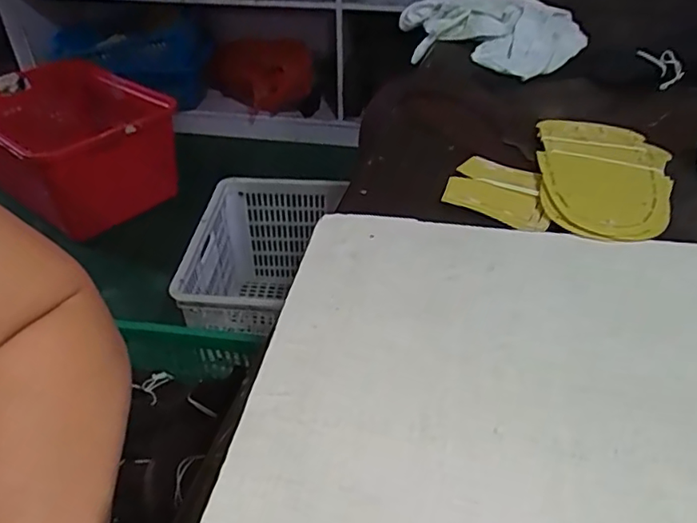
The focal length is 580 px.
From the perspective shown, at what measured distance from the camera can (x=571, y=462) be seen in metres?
0.28

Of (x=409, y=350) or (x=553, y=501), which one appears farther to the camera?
(x=409, y=350)

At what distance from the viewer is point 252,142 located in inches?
90.43

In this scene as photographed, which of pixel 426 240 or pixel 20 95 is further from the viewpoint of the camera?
pixel 20 95

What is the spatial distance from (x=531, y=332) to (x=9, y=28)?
2429 millimetres

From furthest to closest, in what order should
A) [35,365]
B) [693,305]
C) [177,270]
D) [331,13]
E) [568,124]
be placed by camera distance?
[331,13], [177,270], [568,124], [693,305], [35,365]

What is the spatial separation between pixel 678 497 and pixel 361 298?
195mm

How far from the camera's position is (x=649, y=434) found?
289 millimetres

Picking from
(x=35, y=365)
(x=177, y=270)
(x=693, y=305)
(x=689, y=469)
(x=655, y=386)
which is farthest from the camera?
(x=177, y=270)

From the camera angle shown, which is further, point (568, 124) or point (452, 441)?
point (568, 124)

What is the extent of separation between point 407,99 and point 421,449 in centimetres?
44.4

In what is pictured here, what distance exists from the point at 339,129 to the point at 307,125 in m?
0.18

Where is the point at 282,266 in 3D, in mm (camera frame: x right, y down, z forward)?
(-174, 14, 1530)

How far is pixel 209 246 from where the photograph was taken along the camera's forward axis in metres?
1.28

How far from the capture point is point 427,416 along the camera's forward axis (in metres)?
0.30

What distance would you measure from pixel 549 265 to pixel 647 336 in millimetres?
77

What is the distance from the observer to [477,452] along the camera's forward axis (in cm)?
28.3

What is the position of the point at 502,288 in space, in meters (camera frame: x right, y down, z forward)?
(0.100, 0.017, 0.378)

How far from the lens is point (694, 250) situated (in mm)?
410

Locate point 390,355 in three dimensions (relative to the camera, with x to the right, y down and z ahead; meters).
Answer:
(0.024, 0.054, 0.334)

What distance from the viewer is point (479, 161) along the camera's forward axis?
19.74 inches

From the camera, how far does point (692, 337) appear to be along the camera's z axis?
0.34 m

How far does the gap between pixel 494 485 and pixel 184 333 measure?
833mm
